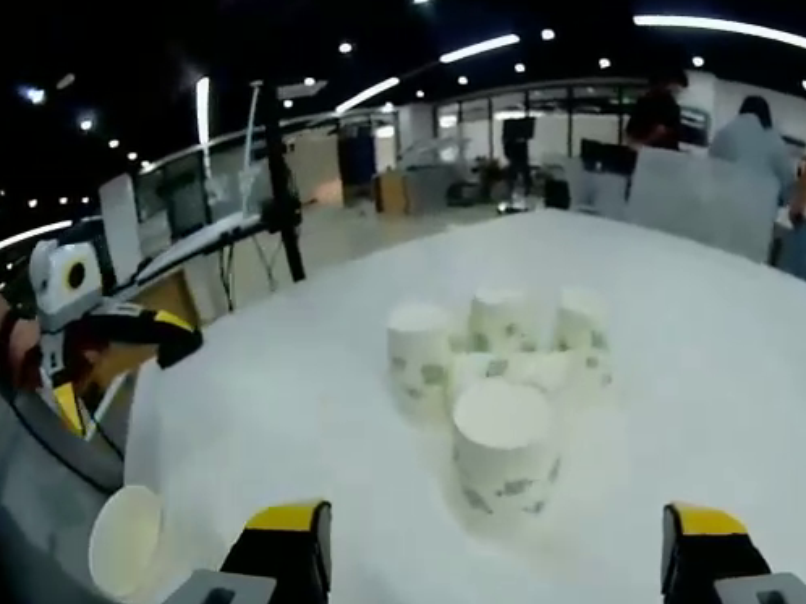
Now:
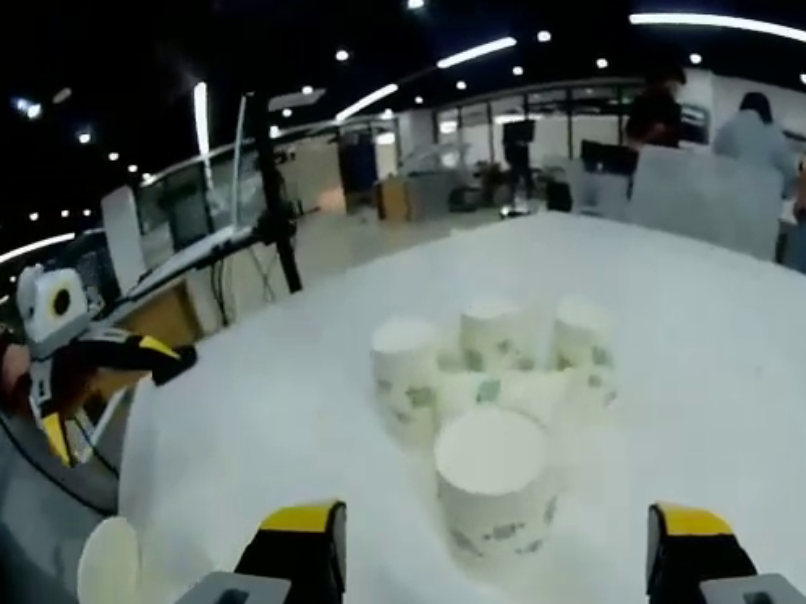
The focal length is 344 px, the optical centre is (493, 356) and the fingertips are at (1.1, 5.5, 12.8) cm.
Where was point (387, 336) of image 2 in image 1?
[402, 316]
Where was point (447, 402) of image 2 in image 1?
[456, 380]
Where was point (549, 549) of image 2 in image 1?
[552, 513]
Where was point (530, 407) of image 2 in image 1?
[537, 380]
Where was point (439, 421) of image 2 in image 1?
[451, 396]
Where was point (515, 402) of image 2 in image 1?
[522, 378]
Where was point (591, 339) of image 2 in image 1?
[590, 324]
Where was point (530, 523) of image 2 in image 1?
[537, 482]
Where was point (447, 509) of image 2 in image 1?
[461, 470]
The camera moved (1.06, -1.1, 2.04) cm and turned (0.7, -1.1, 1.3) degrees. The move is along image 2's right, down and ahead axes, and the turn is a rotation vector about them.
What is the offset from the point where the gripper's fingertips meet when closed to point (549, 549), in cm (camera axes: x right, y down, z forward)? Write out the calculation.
Same point in image 1: (552, 513)
Lens distortion: too large to triangulate
Depth ≈ 18.0 cm
Right of the camera ≈ 3.4 cm
Down from the camera ≈ 11.5 cm
From the fingertips = (right, down, depth) − fingertips = (3.4, 11.5, 18.0) − (1.1, 5.5, 12.8) = (2.3, 6.0, 5.2) cm
Between the fingers? no
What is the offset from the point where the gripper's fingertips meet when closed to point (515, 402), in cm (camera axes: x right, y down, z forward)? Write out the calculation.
Same point in image 1: (522, 378)
Lens distortion: small
Corrected for the turn = (522, 378) rotated by (-0.7, 1.1, -1.3) degrees = (529, 382)
Disparity in y = 382 − 402 = -20 px
Pixels from centre = 382 − 356 = 26 px
Depth = (focal length × move down − pixels from centre × move ahead) / disparity = (344 × (-1.1) − 26 × 2.04) / (-20) = (-378.4 − 53.04) / (-20) = -431.44 / (-20) = 21.6 cm
Right of the camera = (x − centre x) × depth / focal length = (515 − 493) × 21.6 / 344 = 1.4 cm
Down from the camera = (y − centre y) × depth / focal length = (402 − 356) × 21.6 / 344 = 2.9 cm
From the fingertips = (right, down, depth) − fingertips = (1.4, 2.9, 21.6) − (1.1, 5.5, 12.8) = (0.3, -2.6, 8.8) cm
Between the fingers? no
